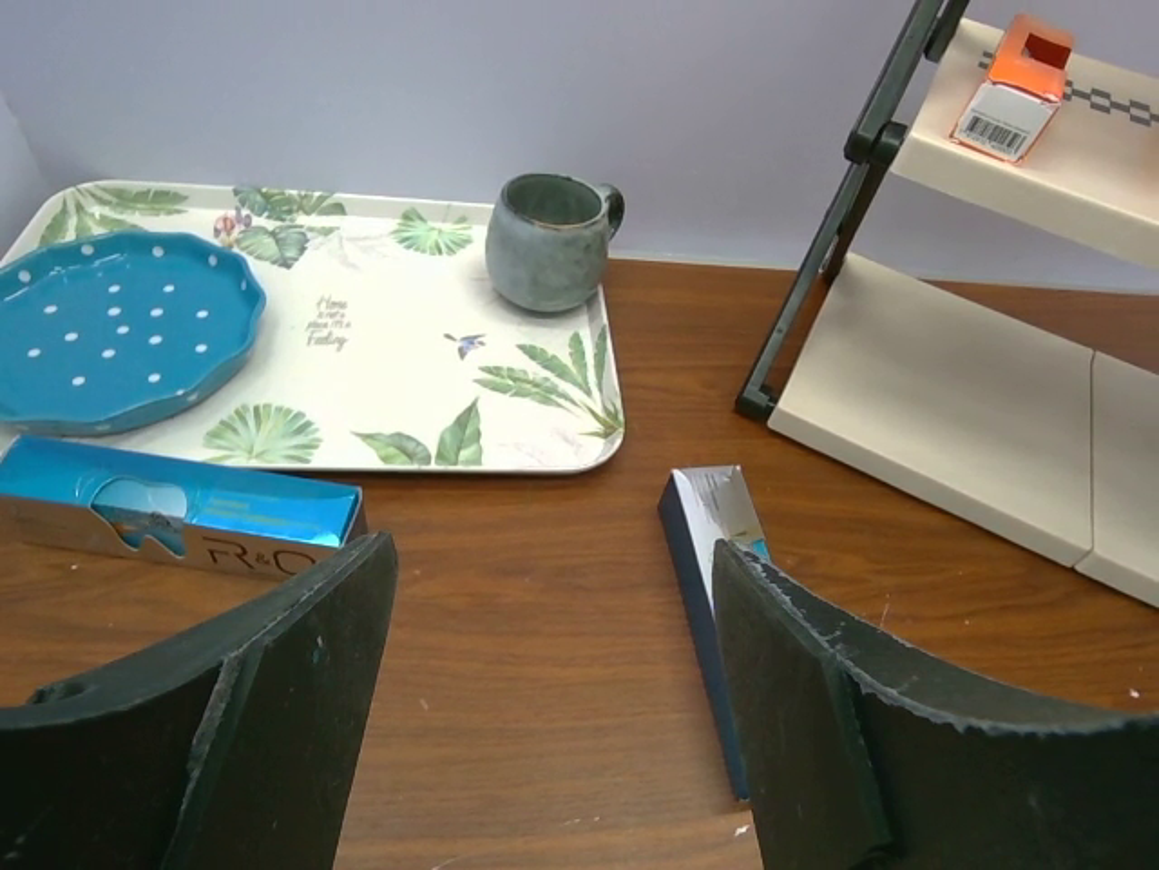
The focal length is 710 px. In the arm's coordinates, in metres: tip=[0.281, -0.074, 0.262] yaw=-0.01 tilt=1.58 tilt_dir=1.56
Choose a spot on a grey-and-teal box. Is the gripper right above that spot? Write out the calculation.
Grey-and-teal box: pixel (75, 497)
Going straight down, the gripper lands at: (502, 844)
Offset right in the image ≈ -0.236 m
Offset up in the image ≈ 0.144 m
Image right, in the arm's axes = (cos(yaw), sin(yaw)) = (cos(-0.01), sin(-0.01)) = (1.000, -0.010)
Image up, in the arm's axes = (-sin(yaw), cos(yaw)) = (0.010, 1.000)
Move = offset right · image right + offset up · image up = -0.236 · (1.000, -0.010) + 0.144 · (0.010, 1.000) = (-0.235, 0.146) m
Target = tip + move = (0.281, -0.074) + (-0.235, 0.146) = (0.046, 0.072) m
Distance to move = √((-0.235)² + 0.146²) = 0.277 m
Lined up (within 0.02 m)? 0.277 ≥ 0.02, so no
